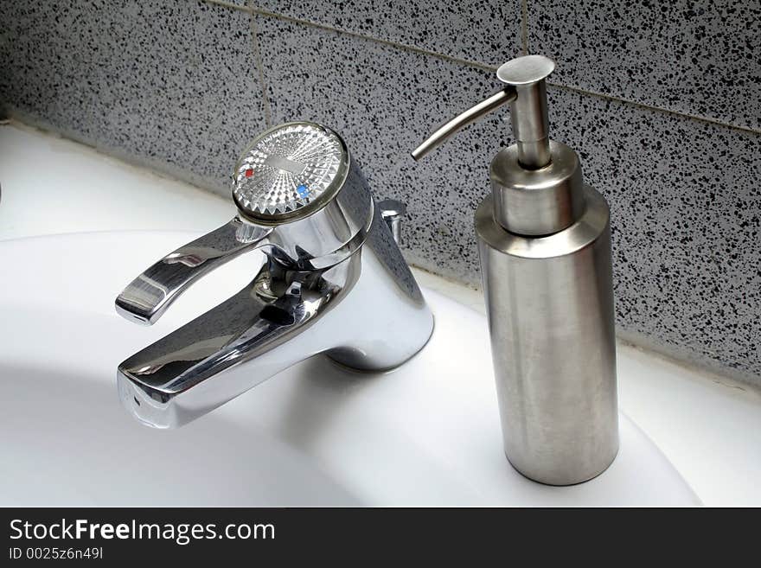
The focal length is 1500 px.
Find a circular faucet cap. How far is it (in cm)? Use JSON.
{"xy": [290, 172], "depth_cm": 62.2}
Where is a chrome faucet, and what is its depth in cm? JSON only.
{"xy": [287, 293], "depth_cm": 65.2}
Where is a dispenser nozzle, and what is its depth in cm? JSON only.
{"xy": [521, 111], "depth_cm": 55.9}
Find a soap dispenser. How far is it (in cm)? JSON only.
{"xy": [544, 290], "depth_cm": 57.8}
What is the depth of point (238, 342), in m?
0.639
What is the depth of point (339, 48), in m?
0.770
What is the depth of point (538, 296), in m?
0.580
